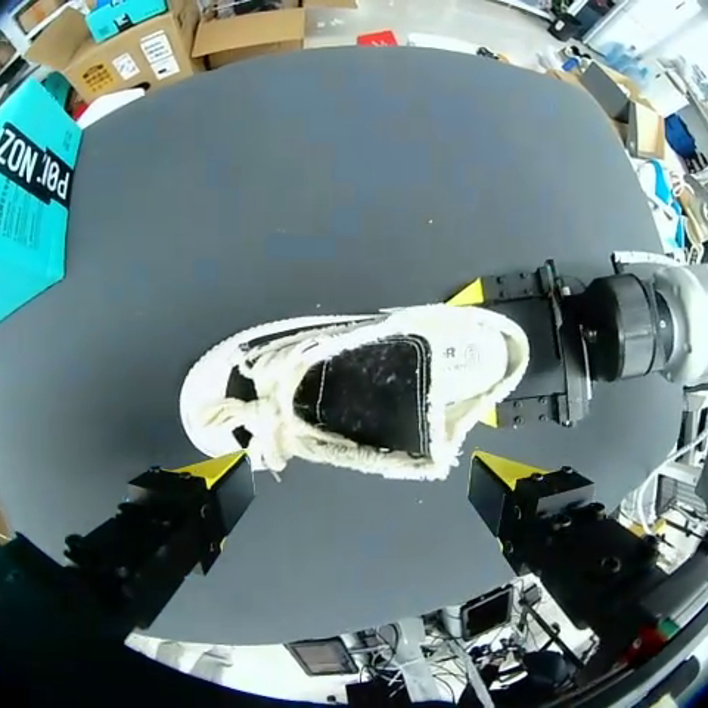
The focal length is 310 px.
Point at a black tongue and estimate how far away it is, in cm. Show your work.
Pixel: (368, 391)
Opposite edges: (362, 345), (362, 446)
Apparent span = 446 − 345 = 101 px
Real span ≈ 5.1 cm
Distance = focal length × real span / apparent span = 310 × 5.1 / 101 = 15.7 cm
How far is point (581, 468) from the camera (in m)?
0.280
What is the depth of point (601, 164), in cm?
30.2
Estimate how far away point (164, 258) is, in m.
0.227
